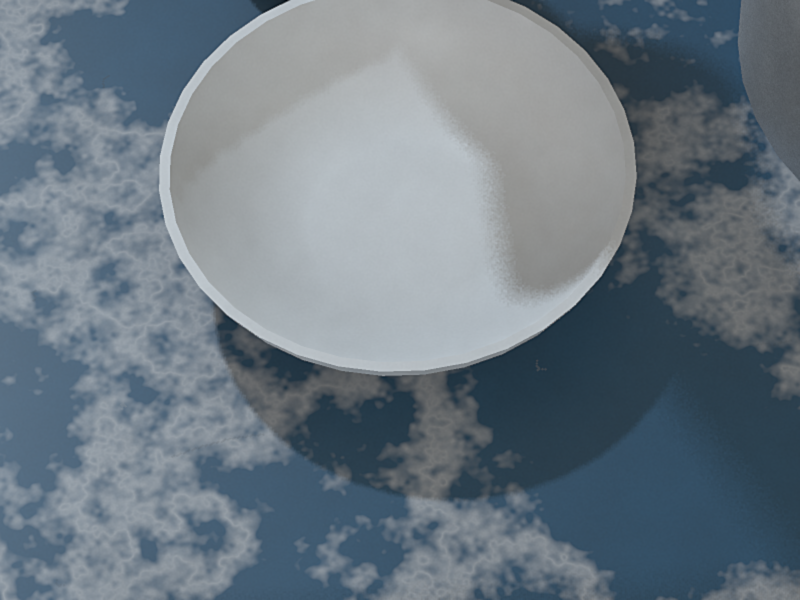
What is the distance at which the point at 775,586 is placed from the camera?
0.809 meters

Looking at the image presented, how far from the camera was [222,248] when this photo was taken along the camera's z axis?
853 millimetres

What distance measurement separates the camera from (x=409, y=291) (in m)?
0.857

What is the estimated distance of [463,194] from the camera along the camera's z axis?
34.42 inches

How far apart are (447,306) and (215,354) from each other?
6.8cm

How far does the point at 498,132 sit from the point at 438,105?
20 millimetres

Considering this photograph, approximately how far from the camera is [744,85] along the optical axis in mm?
898

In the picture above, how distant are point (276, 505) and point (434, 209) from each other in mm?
105

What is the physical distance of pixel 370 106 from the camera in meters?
0.889

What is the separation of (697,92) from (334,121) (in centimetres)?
11.0

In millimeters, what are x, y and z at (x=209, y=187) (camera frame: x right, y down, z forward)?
(-55, -32, 862)

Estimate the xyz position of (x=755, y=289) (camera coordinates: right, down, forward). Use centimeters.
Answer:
(10.2, -0.3, 86.0)

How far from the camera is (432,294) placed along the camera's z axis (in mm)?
856

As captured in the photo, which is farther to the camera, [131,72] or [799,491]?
[131,72]

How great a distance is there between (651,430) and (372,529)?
0.275 ft

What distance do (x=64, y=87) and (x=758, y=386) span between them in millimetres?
229

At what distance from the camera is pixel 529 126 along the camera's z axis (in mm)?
878

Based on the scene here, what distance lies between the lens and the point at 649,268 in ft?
2.835

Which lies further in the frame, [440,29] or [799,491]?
[440,29]

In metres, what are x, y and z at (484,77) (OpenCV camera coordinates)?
(0.025, -0.066, 0.885)
